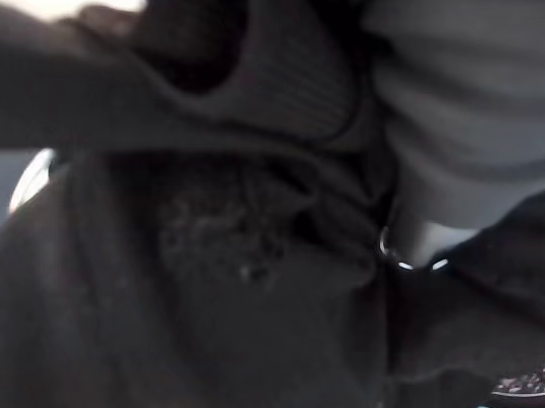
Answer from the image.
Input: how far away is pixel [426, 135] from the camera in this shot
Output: Pixel [426, 135] sits about 6.3 centimeters away.
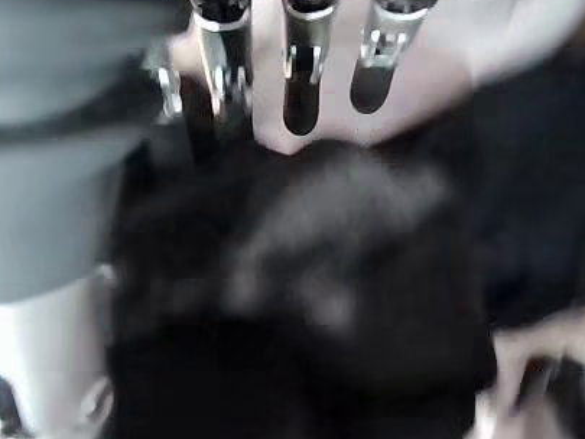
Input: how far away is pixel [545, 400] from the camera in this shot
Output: Pixel [545, 400] sits about 33.7 centimeters away.
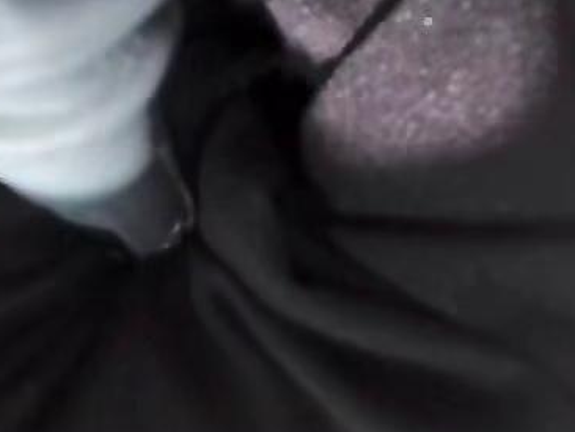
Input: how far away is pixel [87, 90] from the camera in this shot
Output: Pixel [87, 90] sits about 7.5 centimeters away.
